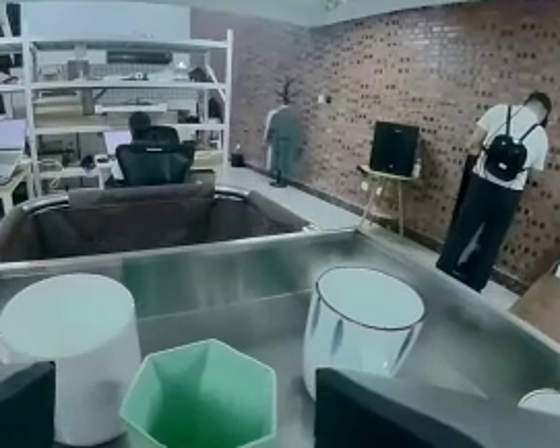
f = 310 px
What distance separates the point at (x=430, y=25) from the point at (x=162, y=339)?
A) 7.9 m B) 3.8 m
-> B
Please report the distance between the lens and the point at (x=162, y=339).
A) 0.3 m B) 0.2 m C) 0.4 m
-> A
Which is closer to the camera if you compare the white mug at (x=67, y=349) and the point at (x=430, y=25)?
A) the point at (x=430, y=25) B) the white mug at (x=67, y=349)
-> B
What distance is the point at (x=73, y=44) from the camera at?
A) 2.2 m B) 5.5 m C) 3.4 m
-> A
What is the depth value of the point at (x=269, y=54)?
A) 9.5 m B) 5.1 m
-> B
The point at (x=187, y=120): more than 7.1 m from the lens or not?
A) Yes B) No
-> B
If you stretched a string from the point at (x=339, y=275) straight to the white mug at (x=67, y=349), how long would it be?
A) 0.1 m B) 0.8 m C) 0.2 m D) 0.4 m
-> C
